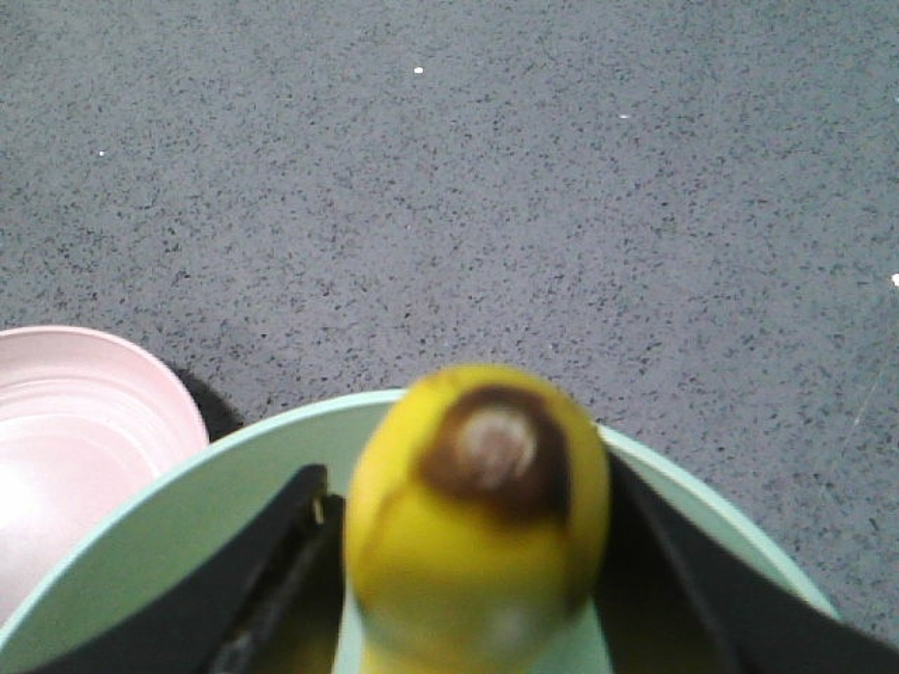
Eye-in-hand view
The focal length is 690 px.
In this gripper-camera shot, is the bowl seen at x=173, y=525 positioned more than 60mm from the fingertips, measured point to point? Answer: Yes
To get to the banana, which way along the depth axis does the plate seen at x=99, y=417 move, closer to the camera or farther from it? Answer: Closer
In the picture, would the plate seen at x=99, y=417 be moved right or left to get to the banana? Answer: Right
